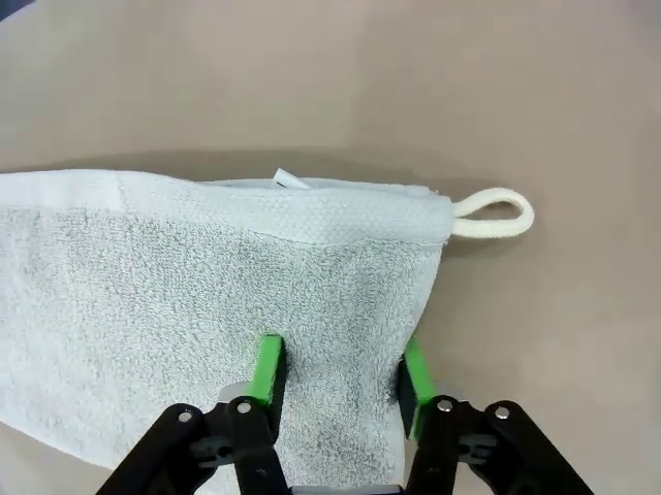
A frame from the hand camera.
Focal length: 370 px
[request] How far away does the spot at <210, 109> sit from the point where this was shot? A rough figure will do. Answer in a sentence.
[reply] That's 13 centimetres.
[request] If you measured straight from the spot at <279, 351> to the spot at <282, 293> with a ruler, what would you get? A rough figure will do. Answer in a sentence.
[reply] It's about 2 centimetres.
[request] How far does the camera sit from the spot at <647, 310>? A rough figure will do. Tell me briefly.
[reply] 14 centimetres or so.
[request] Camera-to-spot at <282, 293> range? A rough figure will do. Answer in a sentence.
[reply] It's 13 centimetres away.
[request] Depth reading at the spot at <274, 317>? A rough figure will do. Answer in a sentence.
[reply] It's about 14 centimetres away.
